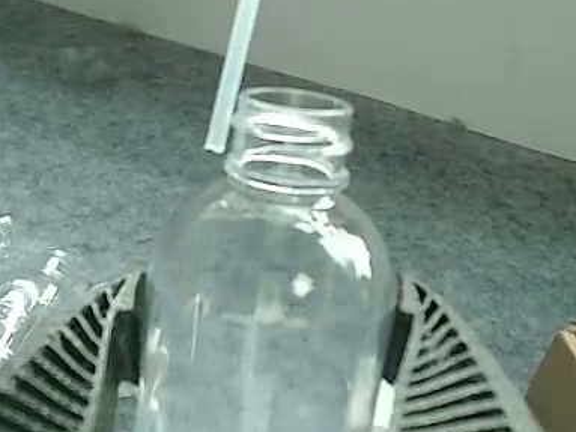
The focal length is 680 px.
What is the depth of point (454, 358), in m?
0.102
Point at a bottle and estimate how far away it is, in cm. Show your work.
Position in the image: (272, 289)
Endpoints: (148, 299), (390, 321)
Span in the image = √((390 − 148)² + (321 − 299)²) = 243 px
Real span ≈ 4.1 cm
Distance = focal length × real span / span in the image = 680 × 4.1 / 243 = 11.5 cm
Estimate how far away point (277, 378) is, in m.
0.108
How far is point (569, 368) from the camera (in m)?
0.241
